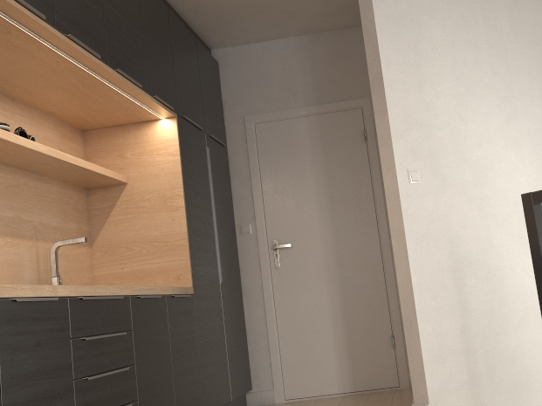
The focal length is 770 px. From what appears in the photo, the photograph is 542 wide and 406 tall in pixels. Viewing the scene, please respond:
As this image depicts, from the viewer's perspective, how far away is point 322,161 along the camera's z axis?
5.78 metres

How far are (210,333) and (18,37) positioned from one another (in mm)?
2288

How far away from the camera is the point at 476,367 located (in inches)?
163

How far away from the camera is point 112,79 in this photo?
3.88 metres

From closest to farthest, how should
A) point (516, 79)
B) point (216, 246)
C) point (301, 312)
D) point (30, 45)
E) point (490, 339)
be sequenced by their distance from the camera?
1. point (30, 45)
2. point (490, 339)
3. point (516, 79)
4. point (216, 246)
5. point (301, 312)

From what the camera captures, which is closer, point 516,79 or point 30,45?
point 30,45

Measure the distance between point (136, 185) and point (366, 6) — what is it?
5.68 ft

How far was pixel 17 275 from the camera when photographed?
12.7 ft

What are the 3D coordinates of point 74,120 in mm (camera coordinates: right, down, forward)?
(-1136, -479, 4587)

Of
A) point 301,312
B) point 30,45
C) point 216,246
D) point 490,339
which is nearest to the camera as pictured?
point 30,45

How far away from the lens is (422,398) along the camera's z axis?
3.94m

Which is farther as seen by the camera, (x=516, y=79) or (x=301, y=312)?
(x=301, y=312)

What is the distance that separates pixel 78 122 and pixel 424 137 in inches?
79.6

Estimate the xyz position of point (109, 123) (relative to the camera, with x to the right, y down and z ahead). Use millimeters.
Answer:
(-965, -479, 4727)

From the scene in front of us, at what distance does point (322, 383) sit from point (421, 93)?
2364 millimetres

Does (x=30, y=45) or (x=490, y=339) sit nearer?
(x=30, y=45)

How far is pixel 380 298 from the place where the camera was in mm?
5583

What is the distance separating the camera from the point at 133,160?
4.76 m

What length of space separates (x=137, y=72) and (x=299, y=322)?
237 centimetres

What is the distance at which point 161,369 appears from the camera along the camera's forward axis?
154 inches

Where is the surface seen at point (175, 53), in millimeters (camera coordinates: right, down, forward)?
(-597, -940, 4898)

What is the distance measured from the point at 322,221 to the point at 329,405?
1333 millimetres

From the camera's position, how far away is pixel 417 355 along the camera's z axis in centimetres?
396
